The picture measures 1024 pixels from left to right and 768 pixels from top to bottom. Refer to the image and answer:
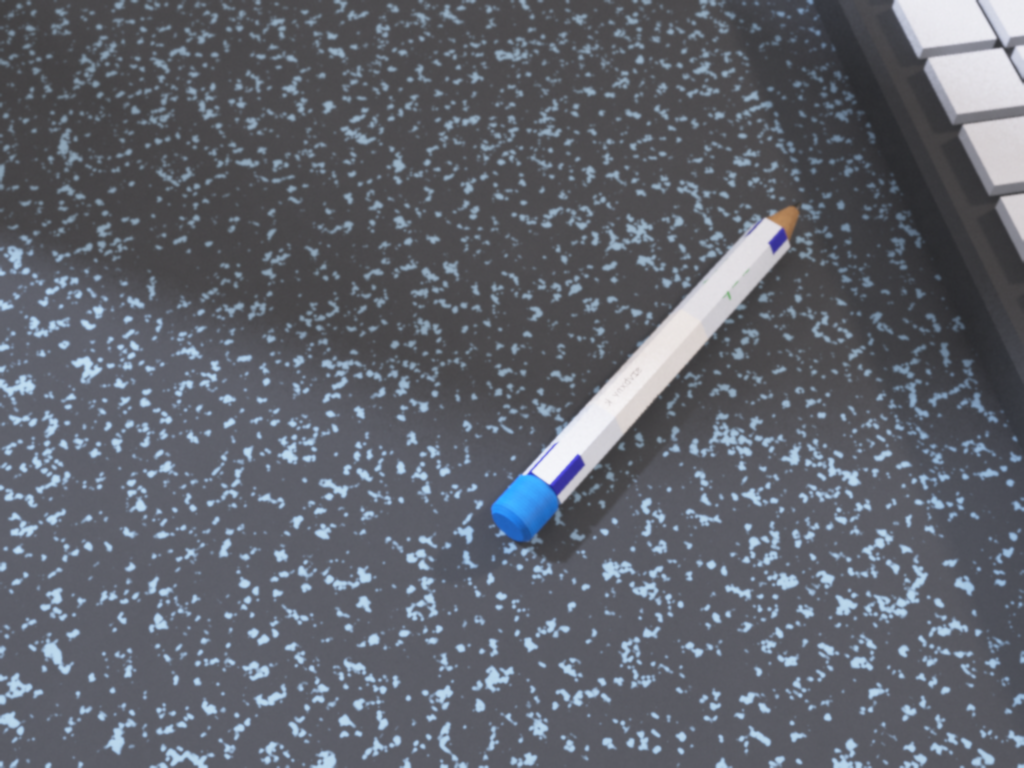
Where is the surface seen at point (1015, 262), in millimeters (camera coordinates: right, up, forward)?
(93, 22, 237)

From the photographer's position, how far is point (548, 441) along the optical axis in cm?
23.1

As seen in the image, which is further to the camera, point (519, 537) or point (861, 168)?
point (861, 168)

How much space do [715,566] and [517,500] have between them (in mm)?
36

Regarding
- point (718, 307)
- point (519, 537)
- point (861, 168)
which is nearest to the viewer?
point (519, 537)

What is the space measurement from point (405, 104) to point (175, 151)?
50 mm

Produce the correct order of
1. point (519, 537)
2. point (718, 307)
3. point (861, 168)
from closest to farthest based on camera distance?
point (519, 537) → point (718, 307) → point (861, 168)

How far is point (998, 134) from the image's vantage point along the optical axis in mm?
250

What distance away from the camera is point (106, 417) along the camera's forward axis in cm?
23.4

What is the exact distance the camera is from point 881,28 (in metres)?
0.27

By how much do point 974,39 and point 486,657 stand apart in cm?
16.2

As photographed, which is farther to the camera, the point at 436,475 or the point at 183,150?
the point at 183,150

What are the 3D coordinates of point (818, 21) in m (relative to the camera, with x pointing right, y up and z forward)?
(0.070, 0.083, 0.292)

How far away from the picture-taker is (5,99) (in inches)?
10.92

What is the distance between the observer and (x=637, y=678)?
0.21m

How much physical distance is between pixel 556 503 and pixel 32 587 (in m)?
0.09

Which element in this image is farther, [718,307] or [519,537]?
[718,307]

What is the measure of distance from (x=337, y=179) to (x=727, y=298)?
85 millimetres

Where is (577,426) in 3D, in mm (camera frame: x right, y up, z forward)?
(11, -7, 224)

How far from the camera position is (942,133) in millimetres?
254

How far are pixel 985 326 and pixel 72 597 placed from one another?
168 millimetres

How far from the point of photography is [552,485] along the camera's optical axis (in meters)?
0.22

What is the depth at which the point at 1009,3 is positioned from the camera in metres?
0.27
